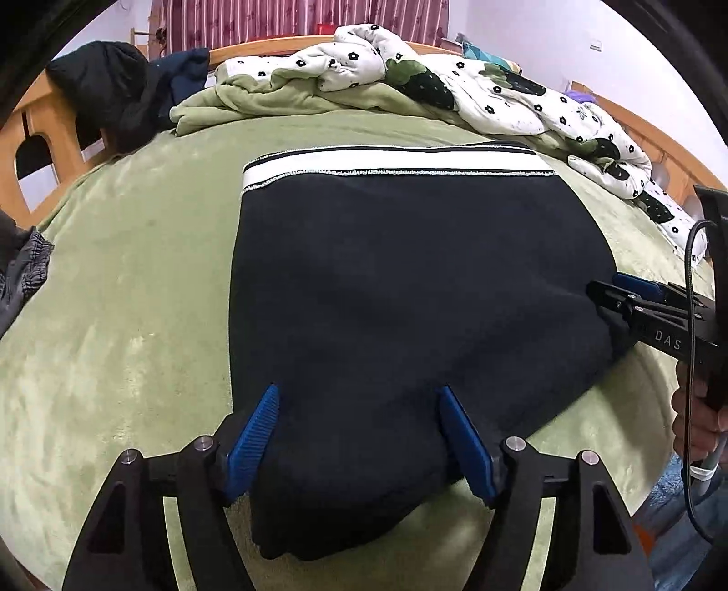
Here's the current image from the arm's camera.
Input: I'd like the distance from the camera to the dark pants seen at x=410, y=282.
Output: 0.152 meters
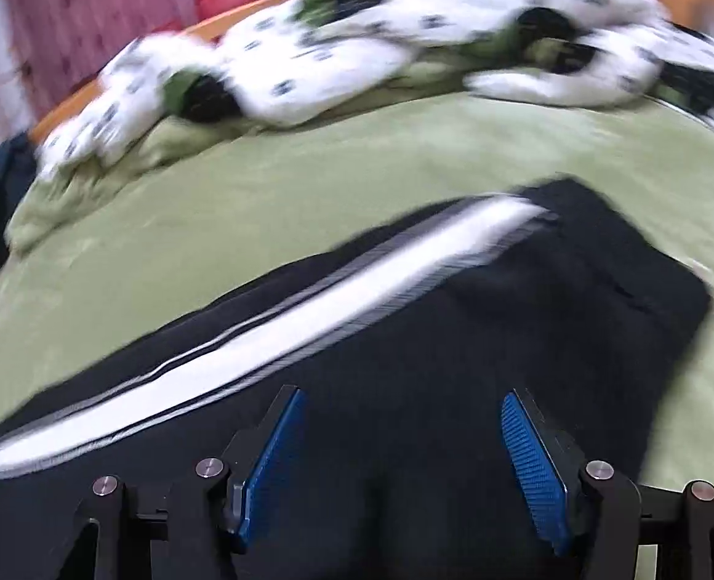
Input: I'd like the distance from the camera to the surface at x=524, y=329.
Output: 0.172 meters
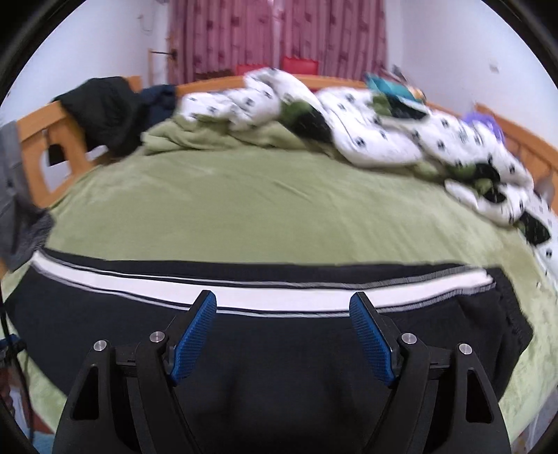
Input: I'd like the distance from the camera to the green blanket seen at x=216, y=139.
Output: 0.653 meters
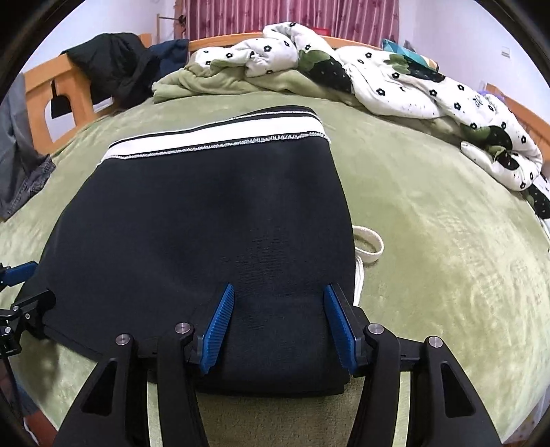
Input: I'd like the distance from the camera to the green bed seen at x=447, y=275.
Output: 0.155 meters
